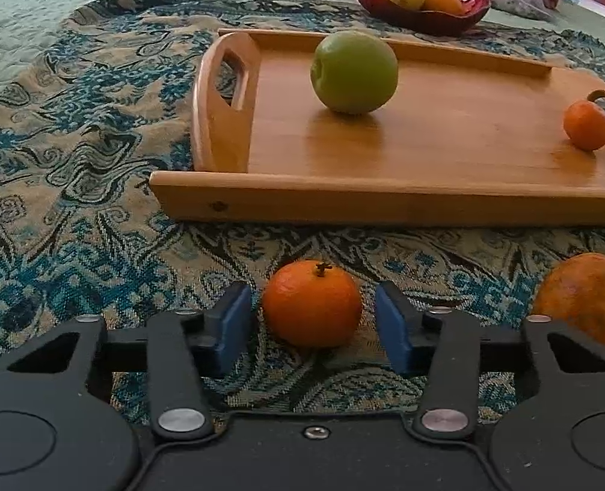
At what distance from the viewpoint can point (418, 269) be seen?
0.654 feet

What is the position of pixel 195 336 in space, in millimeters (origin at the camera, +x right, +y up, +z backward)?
(-25, -22, -101)

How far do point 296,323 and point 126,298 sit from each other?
0.232 feet

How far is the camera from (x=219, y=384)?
149 millimetres

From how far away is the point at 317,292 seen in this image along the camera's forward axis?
6.03 inches

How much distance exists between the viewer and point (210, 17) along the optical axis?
17.98 inches

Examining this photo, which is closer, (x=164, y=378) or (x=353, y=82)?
(x=164, y=378)

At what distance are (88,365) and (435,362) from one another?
66mm

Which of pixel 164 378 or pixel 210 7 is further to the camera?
pixel 210 7

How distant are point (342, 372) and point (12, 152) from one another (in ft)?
0.787

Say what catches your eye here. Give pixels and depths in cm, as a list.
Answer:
- patterned throw (36, 176): 23.1 cm
- mandarin (313, 303): 15.2 cm
- wooden tray (439, 200): 20.7 cm

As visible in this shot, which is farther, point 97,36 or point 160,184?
point 97,36

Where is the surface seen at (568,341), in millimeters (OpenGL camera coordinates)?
(57, -23, -84)

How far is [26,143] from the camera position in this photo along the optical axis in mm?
255

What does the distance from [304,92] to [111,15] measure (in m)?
0.359

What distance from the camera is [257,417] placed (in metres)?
0.067

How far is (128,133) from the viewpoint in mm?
271

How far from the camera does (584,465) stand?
0.048 m
